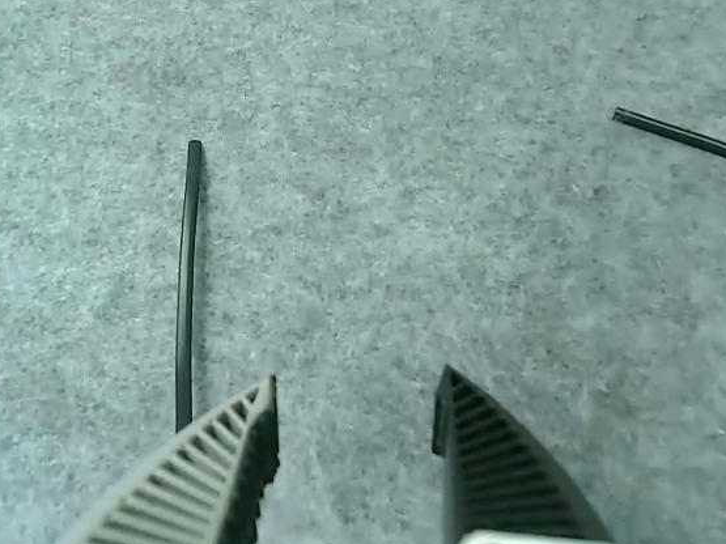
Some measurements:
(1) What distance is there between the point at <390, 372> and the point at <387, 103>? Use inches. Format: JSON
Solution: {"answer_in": 4}
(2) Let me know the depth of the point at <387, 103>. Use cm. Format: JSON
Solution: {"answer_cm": 25}
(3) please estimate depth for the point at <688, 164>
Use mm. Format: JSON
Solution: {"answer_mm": 231}
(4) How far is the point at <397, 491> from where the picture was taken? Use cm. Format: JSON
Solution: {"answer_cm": 19}
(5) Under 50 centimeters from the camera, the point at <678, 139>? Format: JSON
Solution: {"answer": true}
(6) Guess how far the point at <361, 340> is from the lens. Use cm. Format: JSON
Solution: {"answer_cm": 21}
